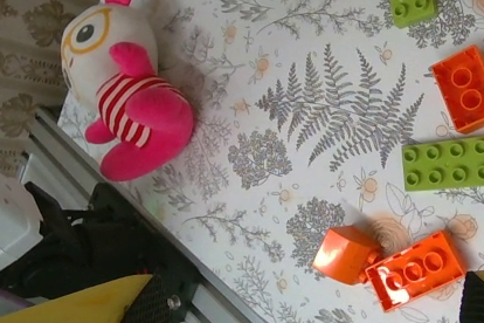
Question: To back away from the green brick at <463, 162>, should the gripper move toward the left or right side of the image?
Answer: left

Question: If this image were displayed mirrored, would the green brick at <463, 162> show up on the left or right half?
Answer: left

